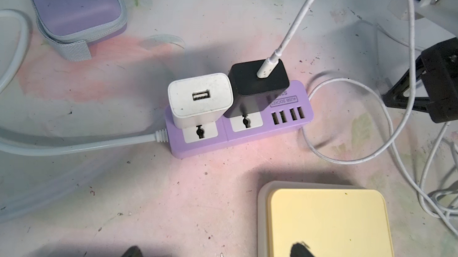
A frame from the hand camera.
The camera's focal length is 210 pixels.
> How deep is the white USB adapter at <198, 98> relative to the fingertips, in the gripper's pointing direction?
0.081 m
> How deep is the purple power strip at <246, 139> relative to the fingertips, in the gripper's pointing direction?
0.127 m
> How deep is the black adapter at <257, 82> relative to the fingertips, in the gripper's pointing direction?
0.103 m
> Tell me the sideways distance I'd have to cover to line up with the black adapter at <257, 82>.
right by 0.033 m
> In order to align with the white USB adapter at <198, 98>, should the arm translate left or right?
left
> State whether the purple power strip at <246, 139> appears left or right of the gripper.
right
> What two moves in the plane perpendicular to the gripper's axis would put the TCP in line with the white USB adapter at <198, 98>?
left by 0.012 m, up by 0.039 m
